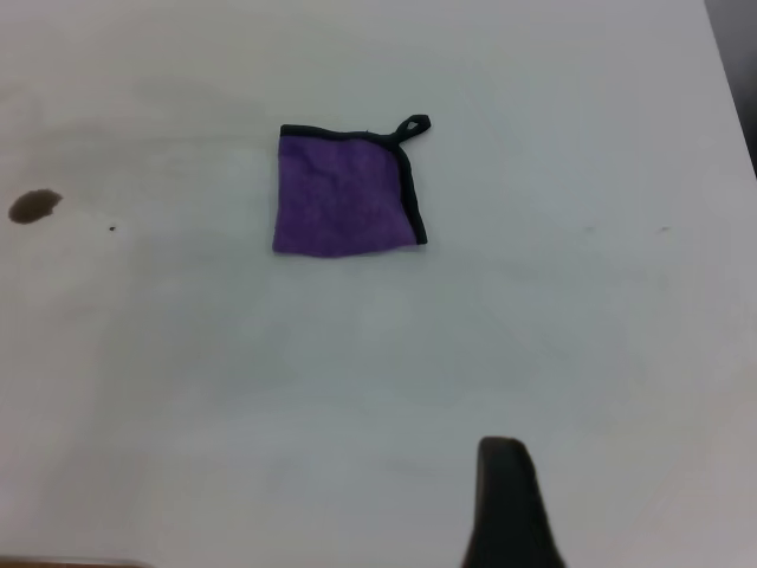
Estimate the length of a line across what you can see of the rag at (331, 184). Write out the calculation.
Real size ≈ 10.7 cm
Opposite edges: (278, 183), (412, 187)
Size in the image = sqrt((412 - 278)^2 + (187 - 183)^2) = 134 px
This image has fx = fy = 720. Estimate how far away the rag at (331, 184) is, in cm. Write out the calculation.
Depth = focal length * real size / size in the image = 720 * 10.7 / 134 = 57.5 cm
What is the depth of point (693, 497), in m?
0.467
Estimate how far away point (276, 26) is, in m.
0.669
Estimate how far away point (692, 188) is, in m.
0.586
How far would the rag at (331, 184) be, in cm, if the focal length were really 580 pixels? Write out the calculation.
Depth = focal length * real size / size in the image = 580 * 10.7 / 134 = 46.3 cm
